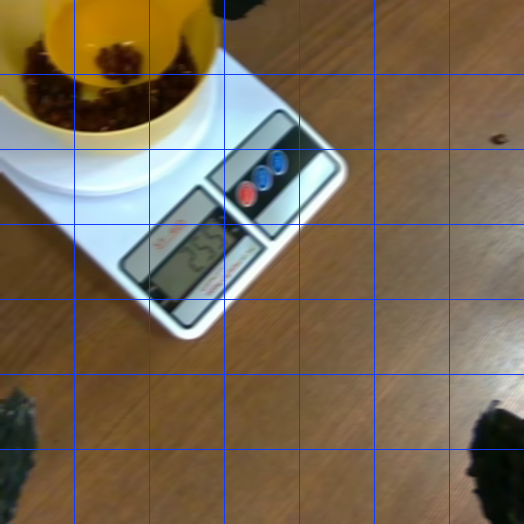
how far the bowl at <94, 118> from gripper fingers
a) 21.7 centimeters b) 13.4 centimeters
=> a
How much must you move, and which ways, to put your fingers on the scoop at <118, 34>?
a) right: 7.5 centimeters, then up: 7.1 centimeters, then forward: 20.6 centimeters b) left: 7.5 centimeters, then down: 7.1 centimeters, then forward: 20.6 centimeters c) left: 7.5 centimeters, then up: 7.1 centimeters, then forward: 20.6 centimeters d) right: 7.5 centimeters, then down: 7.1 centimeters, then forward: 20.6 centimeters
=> c
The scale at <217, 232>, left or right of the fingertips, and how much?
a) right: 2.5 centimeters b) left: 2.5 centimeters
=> b
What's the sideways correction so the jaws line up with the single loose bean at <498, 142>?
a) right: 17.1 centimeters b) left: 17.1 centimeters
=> a
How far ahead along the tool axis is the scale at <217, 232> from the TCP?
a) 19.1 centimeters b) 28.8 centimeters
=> a
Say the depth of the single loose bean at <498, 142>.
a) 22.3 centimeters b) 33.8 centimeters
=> b
